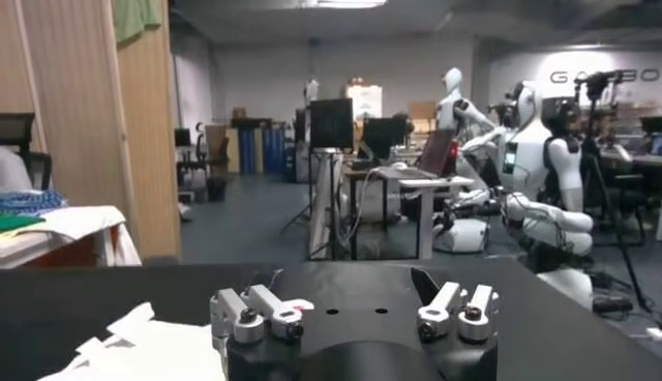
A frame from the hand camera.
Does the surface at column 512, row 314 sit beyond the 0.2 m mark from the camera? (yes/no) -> yes
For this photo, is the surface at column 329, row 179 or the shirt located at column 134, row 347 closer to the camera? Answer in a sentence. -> The nearer one is the shirt located at column 134, row 347.
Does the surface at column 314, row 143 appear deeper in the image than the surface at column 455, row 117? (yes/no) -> no
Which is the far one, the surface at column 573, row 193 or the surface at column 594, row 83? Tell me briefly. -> Farther: the surface at column 594, row 83
